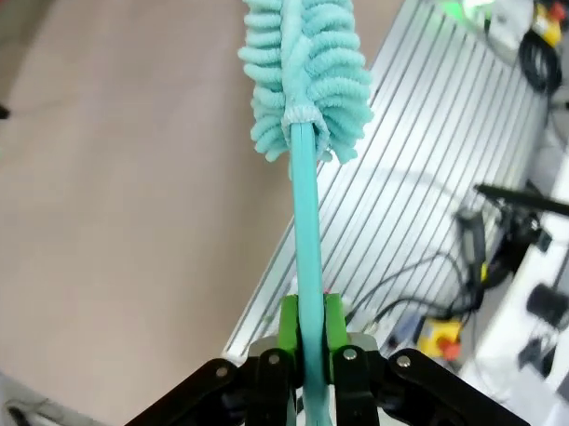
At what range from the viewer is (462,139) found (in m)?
0.597

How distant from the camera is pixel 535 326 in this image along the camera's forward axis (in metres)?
0.617

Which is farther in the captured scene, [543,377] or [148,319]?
[543,377]

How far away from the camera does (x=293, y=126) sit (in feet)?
0.409

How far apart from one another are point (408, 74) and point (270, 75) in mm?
518

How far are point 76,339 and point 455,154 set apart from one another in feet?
2.378

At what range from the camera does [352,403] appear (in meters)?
0.078

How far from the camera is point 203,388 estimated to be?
0.090 m

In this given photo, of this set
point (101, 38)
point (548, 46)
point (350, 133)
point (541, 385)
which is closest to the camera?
point (350, 133)

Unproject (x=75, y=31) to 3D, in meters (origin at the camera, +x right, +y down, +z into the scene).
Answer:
(-0.254, -0.221, 0.312)

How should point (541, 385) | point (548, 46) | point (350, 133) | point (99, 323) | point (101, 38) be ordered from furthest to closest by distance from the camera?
point (541, 385) > point (548, 46) > point (99, 323) > point (101, 38) > point (350, 133)

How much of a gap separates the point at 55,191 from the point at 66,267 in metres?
0.099

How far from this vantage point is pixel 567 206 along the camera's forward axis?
0.322 m

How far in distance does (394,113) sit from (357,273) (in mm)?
297

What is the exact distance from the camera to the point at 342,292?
0.606 m

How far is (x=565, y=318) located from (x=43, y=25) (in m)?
1.044

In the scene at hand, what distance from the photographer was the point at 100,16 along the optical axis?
31.5 centimetres

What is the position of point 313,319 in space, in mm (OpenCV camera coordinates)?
(11, 39, 120)

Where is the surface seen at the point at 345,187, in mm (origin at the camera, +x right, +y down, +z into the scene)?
(103, -44, 570)

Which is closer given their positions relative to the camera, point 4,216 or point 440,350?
point 4,216

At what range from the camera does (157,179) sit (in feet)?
1.223

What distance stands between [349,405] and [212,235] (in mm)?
338

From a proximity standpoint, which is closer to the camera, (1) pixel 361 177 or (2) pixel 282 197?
(2) pixel 282 197
